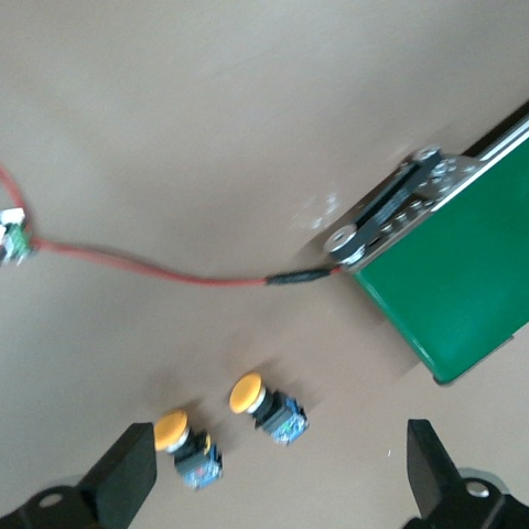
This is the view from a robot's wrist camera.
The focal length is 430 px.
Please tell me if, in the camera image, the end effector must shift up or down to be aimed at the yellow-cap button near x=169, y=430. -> down
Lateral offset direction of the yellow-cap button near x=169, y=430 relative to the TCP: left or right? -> left
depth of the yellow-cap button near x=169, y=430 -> approx. 40.2 cm
